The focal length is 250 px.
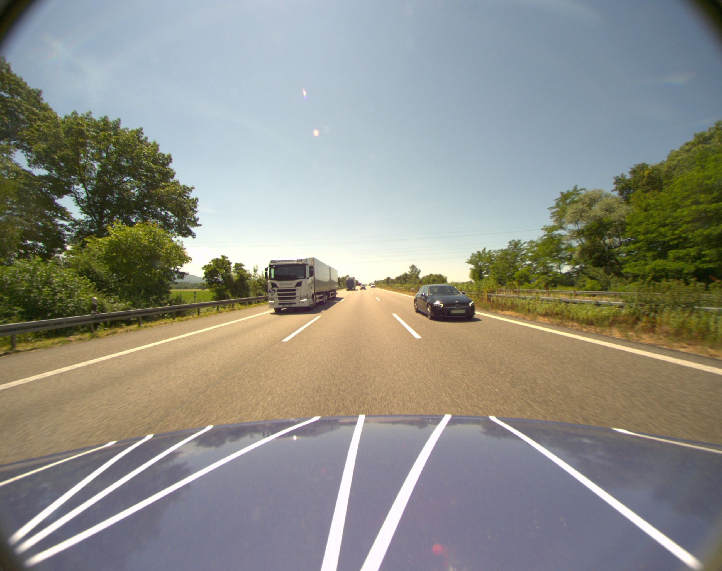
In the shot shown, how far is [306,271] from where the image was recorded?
15332mm

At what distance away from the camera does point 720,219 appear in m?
22.3

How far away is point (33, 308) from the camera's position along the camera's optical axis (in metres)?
9.54

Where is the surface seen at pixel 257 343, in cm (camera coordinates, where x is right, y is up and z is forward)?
(-316, -165, 764)

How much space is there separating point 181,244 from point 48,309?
8267 mm

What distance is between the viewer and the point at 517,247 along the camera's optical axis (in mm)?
51303

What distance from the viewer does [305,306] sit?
49.5ft

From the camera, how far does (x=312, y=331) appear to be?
9.39m

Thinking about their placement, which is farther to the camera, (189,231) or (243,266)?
(189,231)

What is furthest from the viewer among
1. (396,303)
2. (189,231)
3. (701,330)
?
(189,231)

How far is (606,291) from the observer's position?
29917 millimetres

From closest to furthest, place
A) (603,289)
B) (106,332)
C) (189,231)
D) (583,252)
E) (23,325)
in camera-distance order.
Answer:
(23,325) < (106,332) < (603,289) < (189,231) < (583,252)

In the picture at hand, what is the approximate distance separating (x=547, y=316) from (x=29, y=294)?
775 inches

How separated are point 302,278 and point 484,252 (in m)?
61.0

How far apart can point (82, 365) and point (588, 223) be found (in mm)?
51843

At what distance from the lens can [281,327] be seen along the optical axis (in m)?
10.6

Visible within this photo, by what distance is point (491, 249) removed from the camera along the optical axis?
197 feet

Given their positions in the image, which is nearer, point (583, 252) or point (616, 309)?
point (616, 309)

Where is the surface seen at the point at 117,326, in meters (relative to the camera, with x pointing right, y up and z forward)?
(-11.42, -1.76, 11.85)

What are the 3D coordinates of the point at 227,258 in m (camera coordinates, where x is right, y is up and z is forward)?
(-12.80, 2.82, 24.07)

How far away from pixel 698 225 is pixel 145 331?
140 feet

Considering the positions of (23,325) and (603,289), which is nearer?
(23,325)

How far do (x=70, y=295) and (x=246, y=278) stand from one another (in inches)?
672
